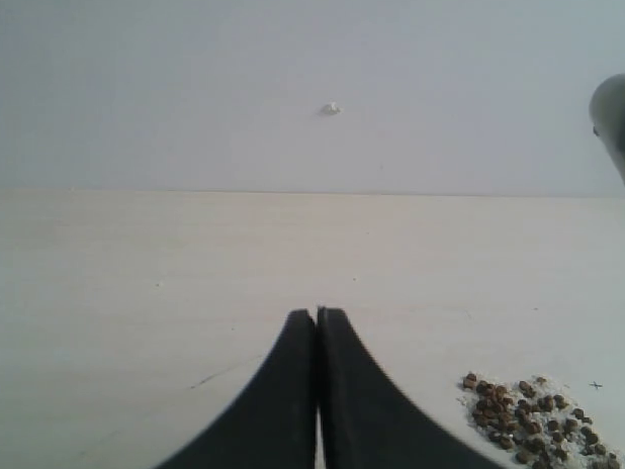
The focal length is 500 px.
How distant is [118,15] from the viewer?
55.4 centimetres

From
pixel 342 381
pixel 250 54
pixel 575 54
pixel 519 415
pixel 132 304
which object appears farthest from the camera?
pixel 575 54

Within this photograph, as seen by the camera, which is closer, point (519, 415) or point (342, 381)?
point (342, 381)

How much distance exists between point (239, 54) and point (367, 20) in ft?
0.528

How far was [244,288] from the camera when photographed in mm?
496

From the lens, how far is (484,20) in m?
0.619

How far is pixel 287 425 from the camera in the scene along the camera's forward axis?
0.072m

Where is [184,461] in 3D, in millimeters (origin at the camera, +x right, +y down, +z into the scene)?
(-16, 28, 63)

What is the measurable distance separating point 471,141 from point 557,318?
0.300 metres

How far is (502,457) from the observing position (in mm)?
352

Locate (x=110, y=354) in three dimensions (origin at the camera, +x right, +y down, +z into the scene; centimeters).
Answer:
(-15.9, 9.4, 40.0)

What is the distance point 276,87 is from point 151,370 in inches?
15.00

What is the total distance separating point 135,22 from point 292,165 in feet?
0.852

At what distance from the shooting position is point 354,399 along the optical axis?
79mm

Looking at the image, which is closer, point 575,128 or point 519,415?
point 519,415

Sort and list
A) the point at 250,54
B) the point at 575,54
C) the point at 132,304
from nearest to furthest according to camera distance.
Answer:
the point at 132,304, the point at 250,54, the point at 575,54

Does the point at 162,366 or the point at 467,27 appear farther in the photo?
the point at 467,27

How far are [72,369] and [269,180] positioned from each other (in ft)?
1.240

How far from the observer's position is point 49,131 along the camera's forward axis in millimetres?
613

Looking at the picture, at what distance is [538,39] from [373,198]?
0.972ft

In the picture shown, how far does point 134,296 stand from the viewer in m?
0.468

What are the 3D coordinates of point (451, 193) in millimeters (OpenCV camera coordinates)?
(211, -62, 756)

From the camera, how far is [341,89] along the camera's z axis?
0.637m
